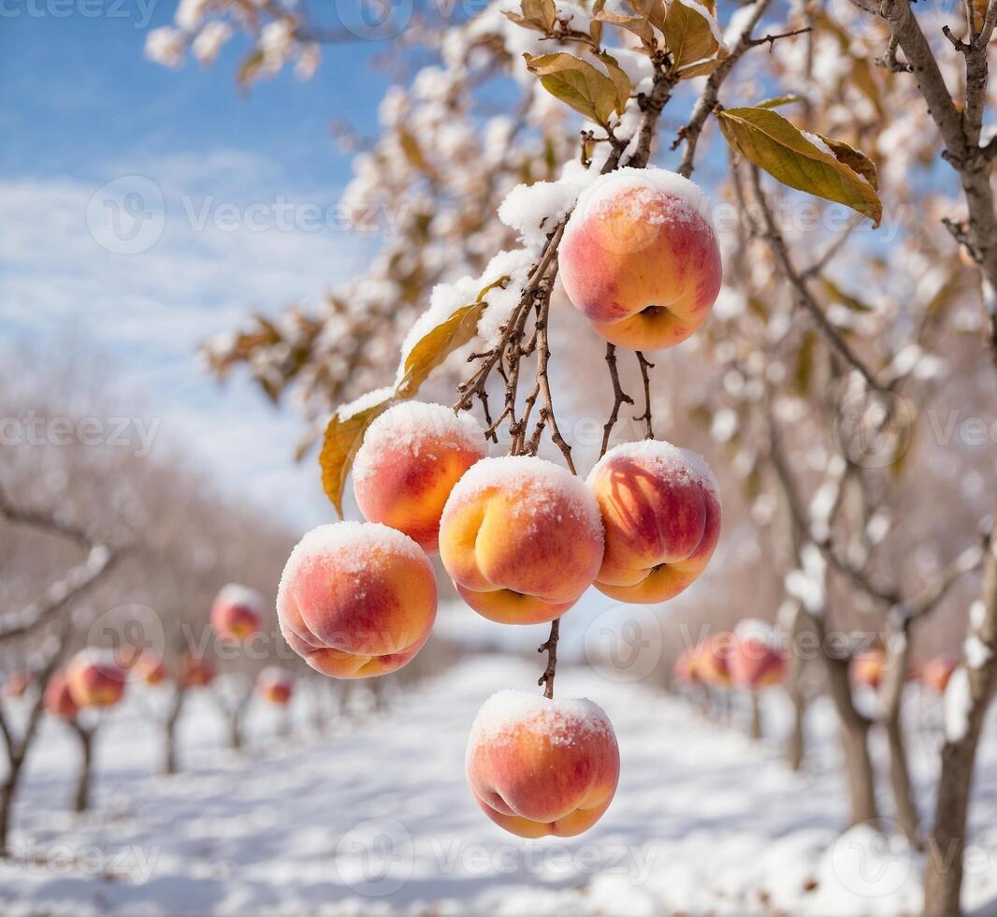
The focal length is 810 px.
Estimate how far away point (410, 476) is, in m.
0.783
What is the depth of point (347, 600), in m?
0.746
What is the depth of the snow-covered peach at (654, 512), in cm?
75.8
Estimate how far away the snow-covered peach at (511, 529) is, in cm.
70.5
